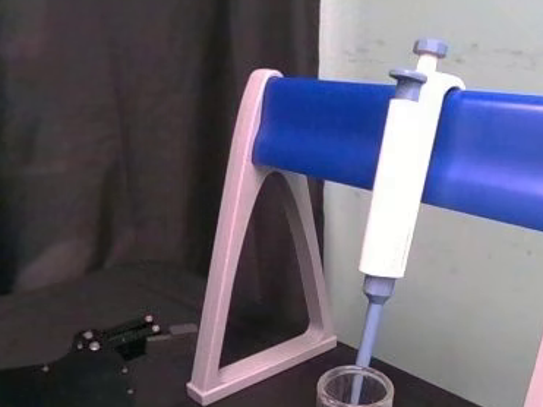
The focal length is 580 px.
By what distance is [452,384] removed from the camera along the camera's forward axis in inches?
33.69

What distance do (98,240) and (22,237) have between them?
9.5 cm

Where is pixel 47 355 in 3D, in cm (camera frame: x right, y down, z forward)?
(-22.3, 15.2, 57.3)

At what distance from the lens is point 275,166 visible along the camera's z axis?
448 millimetres

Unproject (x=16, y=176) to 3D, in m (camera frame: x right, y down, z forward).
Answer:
(-0.294, -0.030, 0.686)

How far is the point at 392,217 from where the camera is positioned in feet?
1.07

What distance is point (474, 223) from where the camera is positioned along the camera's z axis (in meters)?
0.77

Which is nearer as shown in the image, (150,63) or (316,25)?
(150,63)

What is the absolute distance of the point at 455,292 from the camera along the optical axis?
0.81 meters

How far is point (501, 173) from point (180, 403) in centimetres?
33.0

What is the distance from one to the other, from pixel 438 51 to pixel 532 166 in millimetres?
81

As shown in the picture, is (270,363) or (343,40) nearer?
(270,363)

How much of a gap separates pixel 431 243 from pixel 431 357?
191 millimetres

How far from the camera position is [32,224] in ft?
2.33

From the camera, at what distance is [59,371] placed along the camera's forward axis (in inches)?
12.61

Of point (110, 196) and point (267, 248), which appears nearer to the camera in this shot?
point (110, 196)

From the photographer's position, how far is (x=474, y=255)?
779 millimetres

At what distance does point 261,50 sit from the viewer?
2.662 ft

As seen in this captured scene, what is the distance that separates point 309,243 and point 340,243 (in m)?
0.43

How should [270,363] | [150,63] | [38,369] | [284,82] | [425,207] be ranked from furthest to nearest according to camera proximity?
[425,207] → [150,63] → [270,363] → [284,82] → [38,369]

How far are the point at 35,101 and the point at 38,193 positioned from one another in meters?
0.11

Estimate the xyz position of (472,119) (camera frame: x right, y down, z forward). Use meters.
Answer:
(0.113, -0.047, 0.325)

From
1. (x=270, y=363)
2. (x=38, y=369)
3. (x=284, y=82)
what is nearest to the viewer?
(x=38, y=369)
